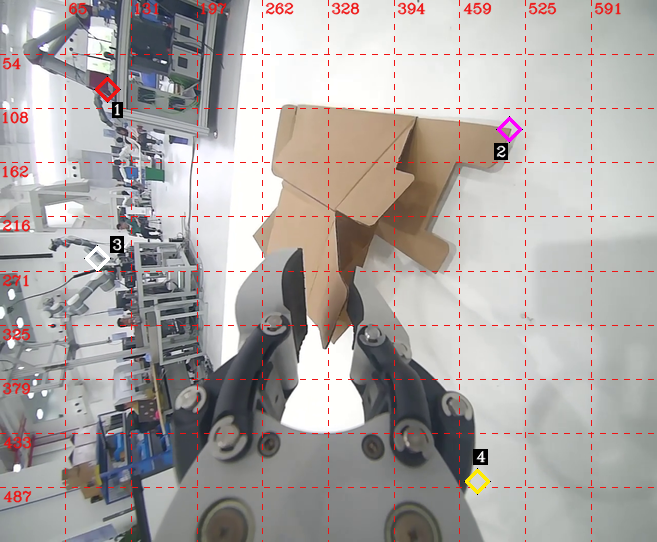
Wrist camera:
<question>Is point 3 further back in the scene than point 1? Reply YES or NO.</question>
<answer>YES</answer>
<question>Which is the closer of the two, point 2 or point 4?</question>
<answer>Point 2</answer>
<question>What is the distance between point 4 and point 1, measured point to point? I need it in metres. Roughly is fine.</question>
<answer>3.6 metres</answer>
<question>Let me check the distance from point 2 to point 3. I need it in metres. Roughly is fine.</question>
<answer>4.9 metres</answer>
